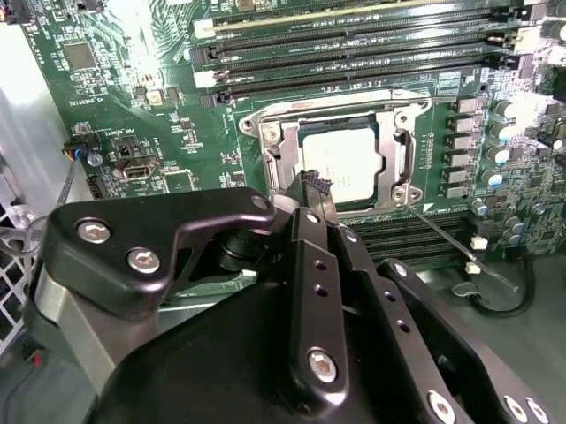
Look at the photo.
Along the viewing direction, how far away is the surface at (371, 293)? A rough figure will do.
Approximately 4 inches.
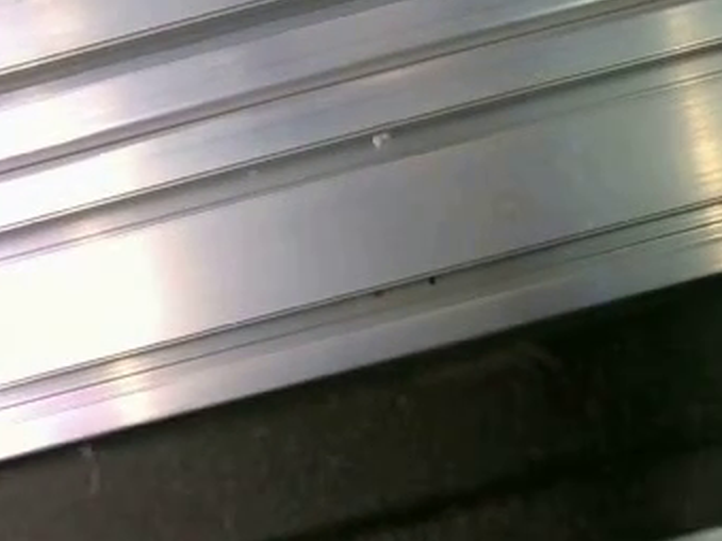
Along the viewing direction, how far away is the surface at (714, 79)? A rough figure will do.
Approximately 8 inches.
